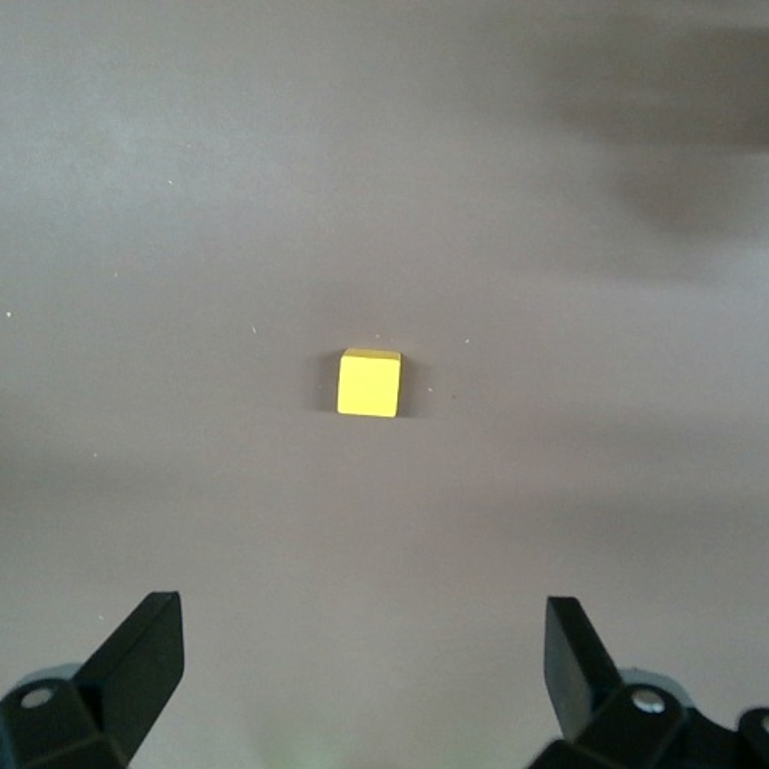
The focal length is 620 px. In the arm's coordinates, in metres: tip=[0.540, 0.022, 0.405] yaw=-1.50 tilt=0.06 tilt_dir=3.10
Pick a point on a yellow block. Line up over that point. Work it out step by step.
Yellow block: at (369, 372)
Going straight down, the gripper lands at: (396, 384)
Gap right in the image ≈ -0.022 m
Gap up in the image ≈ 0.011 m
Image right, in the arm's axes = (cos(yaw), sin(yaw)) = (cos(-1.50), sin(-1.50)) = (0.071, -0.997)
Image up, in the arm's axes = (-sin(yaw), cos(yaw)) = (0.997, 0.071)
Move = gap right × image right + gap up × image up = -0.022 × (0.071, -0.997) + 0.011 × (0.997, 0.071) = (0.009, 0.023) m
New position = tip + move = (0.540, 0.022) + (0.009, 0.023) = (0.549, 0.045) m
Length of the move = √(0.009² + 0.023²) = 0.025 m
Lined up to begin with (within 0.02 m)? 0.025 ≥ 0.02, so no
